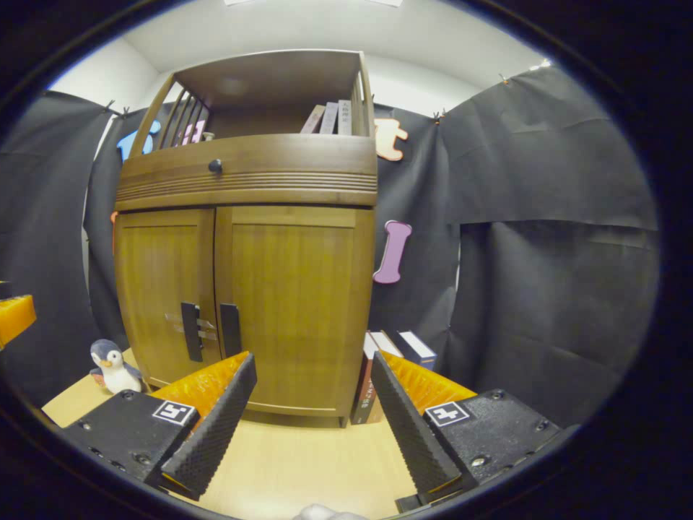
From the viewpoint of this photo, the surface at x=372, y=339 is 554 mm away.
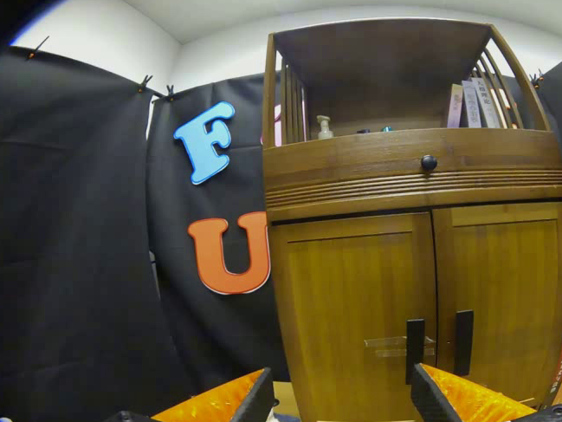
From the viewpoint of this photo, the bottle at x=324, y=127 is 772 mm away.
